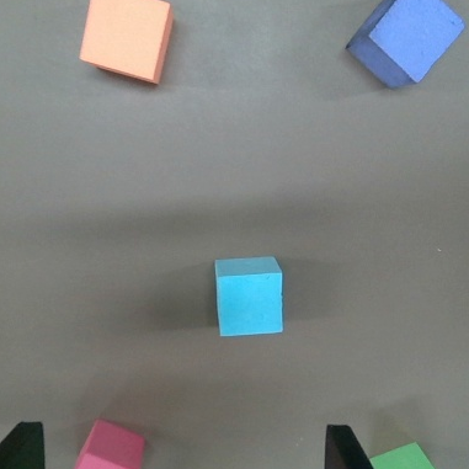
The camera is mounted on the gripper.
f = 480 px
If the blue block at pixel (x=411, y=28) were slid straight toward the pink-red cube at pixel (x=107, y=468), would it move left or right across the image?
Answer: left
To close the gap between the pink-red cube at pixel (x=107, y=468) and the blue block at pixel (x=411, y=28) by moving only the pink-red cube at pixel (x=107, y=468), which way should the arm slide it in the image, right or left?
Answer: right
